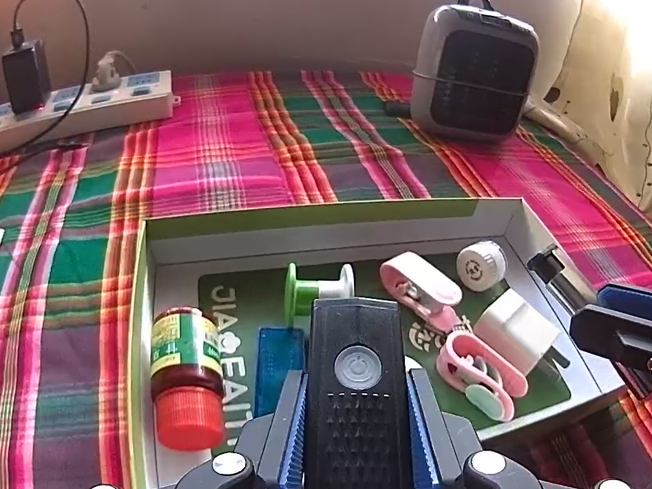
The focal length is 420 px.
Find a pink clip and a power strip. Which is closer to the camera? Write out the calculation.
Pink clip: at (413, 281), depth: about 22.0 cm
Power strip: at (145, 98), depth: about 33.6 cm
Compare the depths: 22.0 < 33.6
Answer: pink clip
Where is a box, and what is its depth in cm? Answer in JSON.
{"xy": [222, 262], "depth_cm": 23.8}
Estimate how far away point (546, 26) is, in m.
0.517
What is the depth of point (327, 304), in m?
0.125
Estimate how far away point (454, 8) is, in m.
0.323
